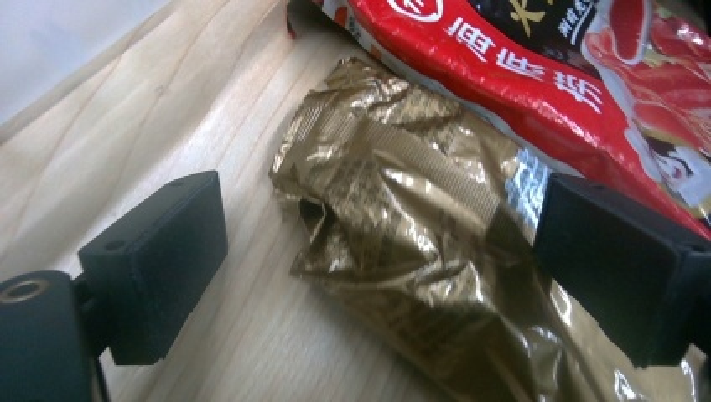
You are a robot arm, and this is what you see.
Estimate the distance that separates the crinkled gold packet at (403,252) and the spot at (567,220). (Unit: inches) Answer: 1.4
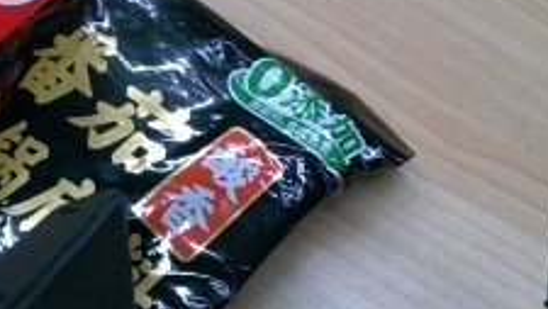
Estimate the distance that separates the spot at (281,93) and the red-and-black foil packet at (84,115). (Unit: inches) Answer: 1.9
